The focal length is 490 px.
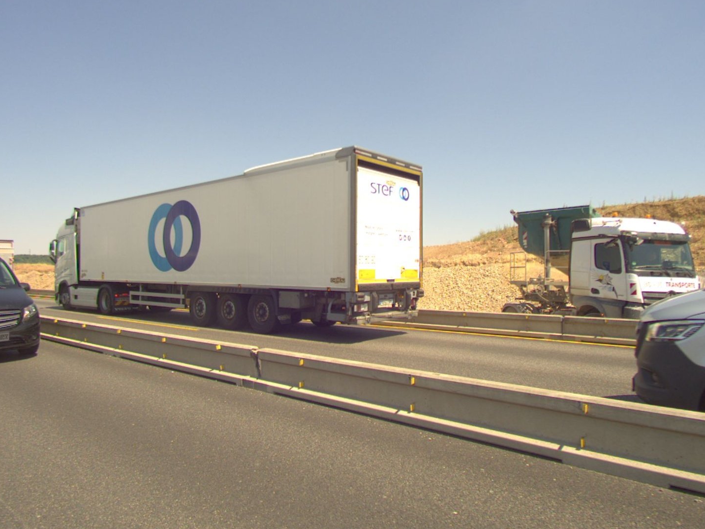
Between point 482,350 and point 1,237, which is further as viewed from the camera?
point 1,237

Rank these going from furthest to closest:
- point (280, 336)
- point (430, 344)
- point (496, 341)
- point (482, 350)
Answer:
1. point (280, 336)
2. point (496, 341)
3. point (430, 344)
4. point (482, 350)

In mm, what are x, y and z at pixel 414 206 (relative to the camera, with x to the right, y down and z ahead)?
(1226, -1116, 9865)

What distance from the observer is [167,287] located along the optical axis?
15392 millimetres

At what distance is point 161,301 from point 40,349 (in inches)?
239

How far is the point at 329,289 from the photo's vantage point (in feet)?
33.4

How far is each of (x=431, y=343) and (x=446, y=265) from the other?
180 cm

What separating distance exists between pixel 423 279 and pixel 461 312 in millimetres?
2528

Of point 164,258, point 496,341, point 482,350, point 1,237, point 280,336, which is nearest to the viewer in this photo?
point 482,350

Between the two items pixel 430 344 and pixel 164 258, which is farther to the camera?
pixel 164 258

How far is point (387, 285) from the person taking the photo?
30.3 ft

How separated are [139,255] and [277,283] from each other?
654 cm

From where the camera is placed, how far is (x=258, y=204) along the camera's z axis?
1160 centimetres

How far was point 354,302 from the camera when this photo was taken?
10377mm

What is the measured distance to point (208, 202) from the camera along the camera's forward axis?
1296 centimetres

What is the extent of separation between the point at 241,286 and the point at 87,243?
9766 millimetres

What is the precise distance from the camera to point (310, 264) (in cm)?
1051

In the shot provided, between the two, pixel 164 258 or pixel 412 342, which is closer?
pixel 412 342

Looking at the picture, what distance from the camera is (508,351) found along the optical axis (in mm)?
9193

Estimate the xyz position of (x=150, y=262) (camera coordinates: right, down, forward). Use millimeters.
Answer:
(-6200, -68, 14781)

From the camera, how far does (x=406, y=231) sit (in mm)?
9613

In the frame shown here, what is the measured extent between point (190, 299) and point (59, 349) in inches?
164

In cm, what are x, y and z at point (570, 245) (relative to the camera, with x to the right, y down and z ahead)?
(720, -62, 1658)
